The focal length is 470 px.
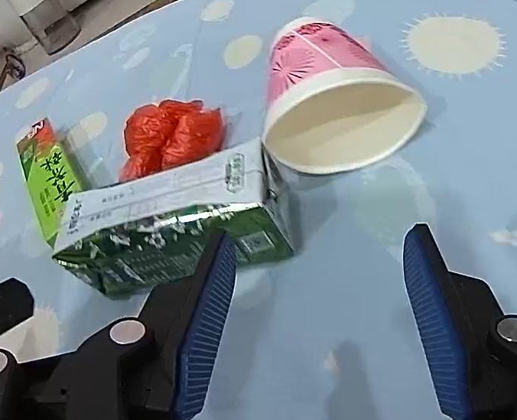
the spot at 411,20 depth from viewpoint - 29.7 cm
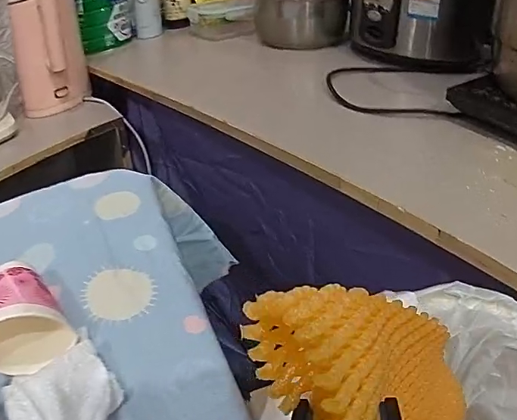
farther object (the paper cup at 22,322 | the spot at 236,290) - the spot at 236,290
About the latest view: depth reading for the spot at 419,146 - 49.8 cm
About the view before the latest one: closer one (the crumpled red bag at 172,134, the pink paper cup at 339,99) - the pink paper cup
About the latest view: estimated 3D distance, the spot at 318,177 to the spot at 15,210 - 35.2 cm
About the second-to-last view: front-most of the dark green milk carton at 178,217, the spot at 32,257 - the dark green milk carton at 178,217
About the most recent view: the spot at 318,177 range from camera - 47.5 cm
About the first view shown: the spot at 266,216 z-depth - 20.8 cm
